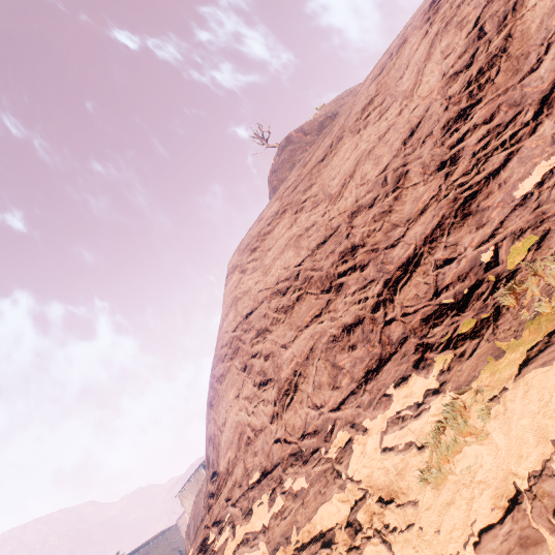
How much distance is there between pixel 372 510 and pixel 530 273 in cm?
233

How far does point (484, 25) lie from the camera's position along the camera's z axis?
5978mm

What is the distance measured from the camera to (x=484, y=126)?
196 inches

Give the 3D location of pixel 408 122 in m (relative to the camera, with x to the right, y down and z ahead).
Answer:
(2.90, -3.42, 7.20)

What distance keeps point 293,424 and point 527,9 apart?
7629 mm

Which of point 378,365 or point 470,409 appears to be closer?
point 470,409

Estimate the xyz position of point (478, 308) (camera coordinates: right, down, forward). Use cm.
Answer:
(197, 30, 323)

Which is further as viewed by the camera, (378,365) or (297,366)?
(297,366)

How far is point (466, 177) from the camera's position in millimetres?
4797

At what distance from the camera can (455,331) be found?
11.0 feet

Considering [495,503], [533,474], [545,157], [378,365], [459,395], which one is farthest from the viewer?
[378,365]

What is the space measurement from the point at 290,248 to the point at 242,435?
199 inches

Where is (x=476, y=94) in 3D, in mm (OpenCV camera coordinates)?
(3355, -3076, 5474)

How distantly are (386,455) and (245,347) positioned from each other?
5.94 m

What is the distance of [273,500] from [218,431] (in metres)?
3.95

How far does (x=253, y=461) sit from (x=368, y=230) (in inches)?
197

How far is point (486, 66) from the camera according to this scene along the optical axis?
5512 millimetres

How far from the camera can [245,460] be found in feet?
21.9

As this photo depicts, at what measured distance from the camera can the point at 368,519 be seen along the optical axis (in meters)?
2.69

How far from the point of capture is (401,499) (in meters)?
2.46

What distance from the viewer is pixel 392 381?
12.9 feet

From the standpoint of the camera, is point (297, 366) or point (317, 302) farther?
point (317, 302)

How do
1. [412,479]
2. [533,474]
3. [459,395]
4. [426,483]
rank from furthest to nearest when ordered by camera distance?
1. [459,395]
2. [412,479]
3. [426,483]
4. [533,474]
